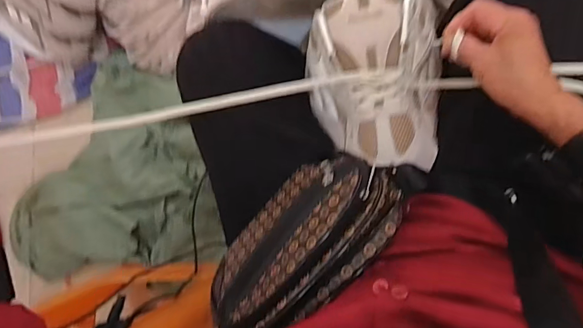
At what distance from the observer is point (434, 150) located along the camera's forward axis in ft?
1.520

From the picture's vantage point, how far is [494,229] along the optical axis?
35.6cm

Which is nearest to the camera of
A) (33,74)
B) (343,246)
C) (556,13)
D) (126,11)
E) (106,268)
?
(343,246)

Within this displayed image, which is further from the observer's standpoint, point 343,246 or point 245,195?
point 245,195

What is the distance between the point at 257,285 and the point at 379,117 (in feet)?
0.767

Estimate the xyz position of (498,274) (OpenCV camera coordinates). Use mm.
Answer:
(168, 90, 304)

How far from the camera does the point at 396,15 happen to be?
44.6 centimetres

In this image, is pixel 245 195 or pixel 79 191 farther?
pixel 79 191

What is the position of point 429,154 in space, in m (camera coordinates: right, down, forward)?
(0.165, -0.011, 0.459)

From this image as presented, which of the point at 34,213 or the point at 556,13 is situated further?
the point at 34,213

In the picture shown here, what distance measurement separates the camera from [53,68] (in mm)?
1091

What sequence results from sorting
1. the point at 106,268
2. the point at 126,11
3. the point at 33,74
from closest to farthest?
1. the point at 126,11
2. the point at 106,268
3. the point at 33,74

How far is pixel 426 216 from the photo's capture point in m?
0.383

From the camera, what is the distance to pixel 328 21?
45.3 centimetres

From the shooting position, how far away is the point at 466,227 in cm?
36.6

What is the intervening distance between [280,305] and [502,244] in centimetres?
20.8

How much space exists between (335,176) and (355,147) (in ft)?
0.385

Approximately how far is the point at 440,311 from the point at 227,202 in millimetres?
321

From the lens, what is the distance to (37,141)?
1.097m

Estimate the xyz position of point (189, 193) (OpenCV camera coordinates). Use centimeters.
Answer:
(-23.5, 6.9, 92.9)

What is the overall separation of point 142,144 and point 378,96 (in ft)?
2.151

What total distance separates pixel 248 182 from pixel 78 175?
0.688 metres

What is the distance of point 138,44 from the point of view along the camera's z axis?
90.4cm
